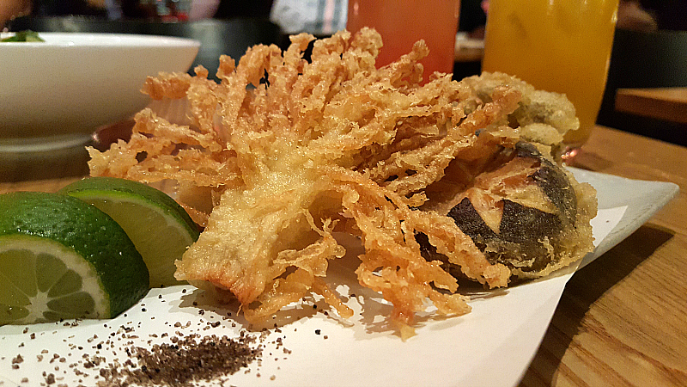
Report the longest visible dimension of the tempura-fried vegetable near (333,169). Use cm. 16 cm.
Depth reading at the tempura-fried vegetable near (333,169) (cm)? 18 cm.
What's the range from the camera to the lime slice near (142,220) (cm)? 18 cm.
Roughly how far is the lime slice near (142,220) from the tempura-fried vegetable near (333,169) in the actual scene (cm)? 6 cm.
